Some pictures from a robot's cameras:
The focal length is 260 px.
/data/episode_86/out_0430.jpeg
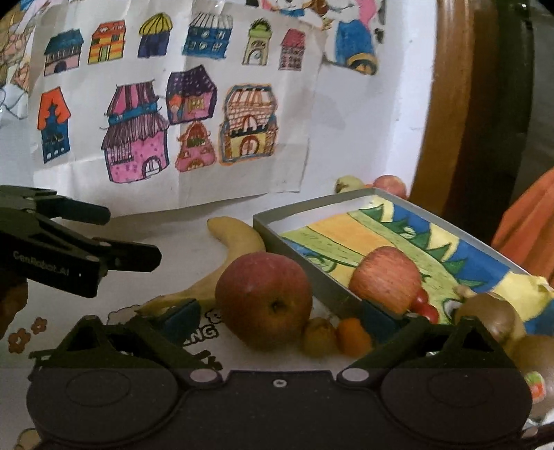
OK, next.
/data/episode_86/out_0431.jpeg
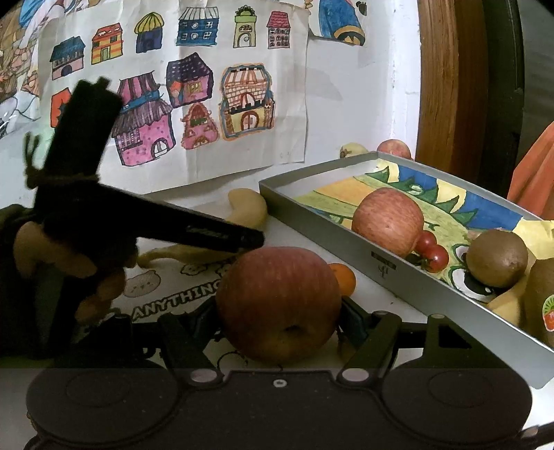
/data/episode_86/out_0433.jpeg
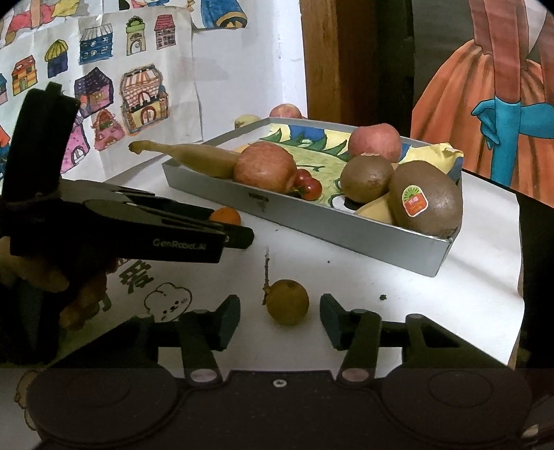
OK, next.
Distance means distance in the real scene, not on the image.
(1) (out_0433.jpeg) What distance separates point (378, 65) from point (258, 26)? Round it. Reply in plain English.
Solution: The distance is about 32 centimeters.
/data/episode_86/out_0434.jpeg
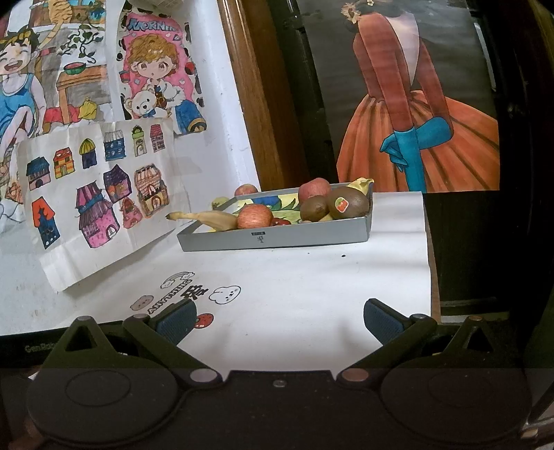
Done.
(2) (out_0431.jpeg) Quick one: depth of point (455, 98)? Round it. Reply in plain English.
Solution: Close to 33 centimeters.
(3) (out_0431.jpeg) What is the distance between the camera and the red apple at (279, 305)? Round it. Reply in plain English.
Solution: I'd say 10 centimeters.
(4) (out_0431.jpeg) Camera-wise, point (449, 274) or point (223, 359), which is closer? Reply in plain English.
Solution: It looks like point (223, 359) is nearer.
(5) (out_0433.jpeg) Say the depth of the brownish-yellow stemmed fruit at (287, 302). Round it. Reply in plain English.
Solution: It's about 15 centimeters away.
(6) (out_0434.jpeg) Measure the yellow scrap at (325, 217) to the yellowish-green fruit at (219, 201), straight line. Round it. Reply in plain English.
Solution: roughly 35 centimeters
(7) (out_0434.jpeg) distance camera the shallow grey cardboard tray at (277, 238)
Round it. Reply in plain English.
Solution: 40 centimeters or so.
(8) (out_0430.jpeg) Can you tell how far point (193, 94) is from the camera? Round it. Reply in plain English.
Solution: It's roughly 24 centimeters from the lens.
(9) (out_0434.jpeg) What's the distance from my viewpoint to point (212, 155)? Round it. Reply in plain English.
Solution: The camera is 66 centimeters from point (212, 155).
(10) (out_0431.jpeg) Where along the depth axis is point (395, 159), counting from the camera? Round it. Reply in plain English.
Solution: Somewhere near 40 centimeters.
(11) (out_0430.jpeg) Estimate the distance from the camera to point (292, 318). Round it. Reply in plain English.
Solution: Point (292, 318) sits about 17 centimeters away.
